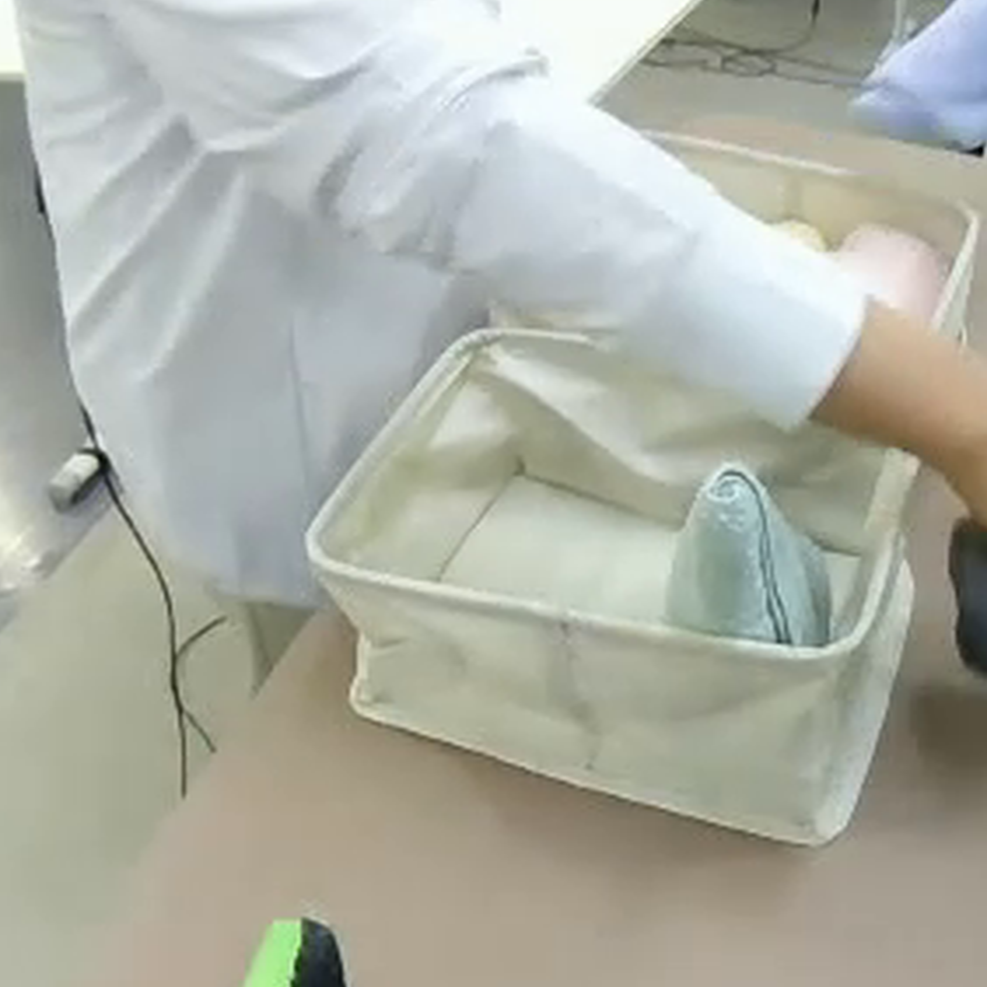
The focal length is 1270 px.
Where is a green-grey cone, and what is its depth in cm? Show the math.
Location: (747, 565)
Edge pixels: (744, 640), (769, 491)
Size in the image = sqrt((769 - 744)^2 + (640 - 491)^2) = 151 px
Physical size: about 6.7 cm
Distance from the camera = focal length * physical size / size in the image = 1270 * 6.7 / 151 = 56.4 cm
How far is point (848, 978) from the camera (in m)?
0.58
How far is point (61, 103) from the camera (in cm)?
59.6
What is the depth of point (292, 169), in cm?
51.6
